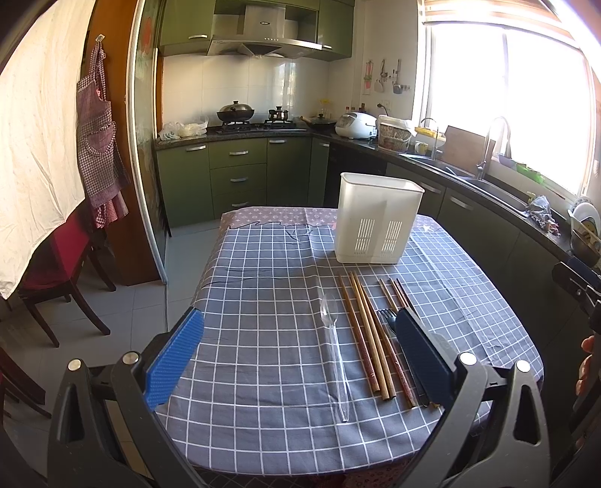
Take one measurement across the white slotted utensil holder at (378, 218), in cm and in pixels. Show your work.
Actual size ≈ 16.8 cm
Edges: (373, 264), (383, 176)
Apparent size = √((383 - 373)² + (264 - 176)²) = 89 px
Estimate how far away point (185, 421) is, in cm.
17.3
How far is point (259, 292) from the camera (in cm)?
35.8
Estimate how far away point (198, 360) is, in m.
0.245
